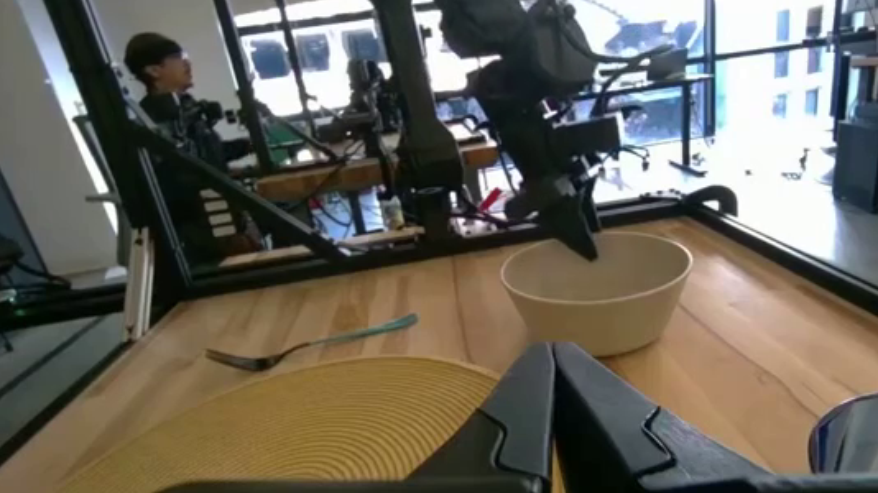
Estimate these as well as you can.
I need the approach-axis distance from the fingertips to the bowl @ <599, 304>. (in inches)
11.1 in
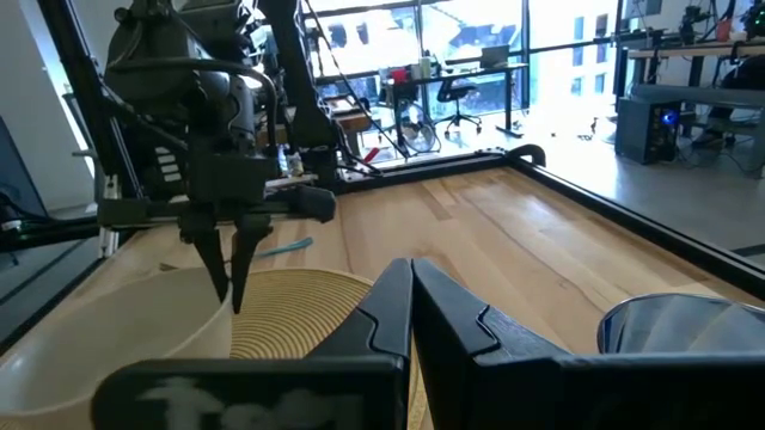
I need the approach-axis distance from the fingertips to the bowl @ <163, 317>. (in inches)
8.3 in
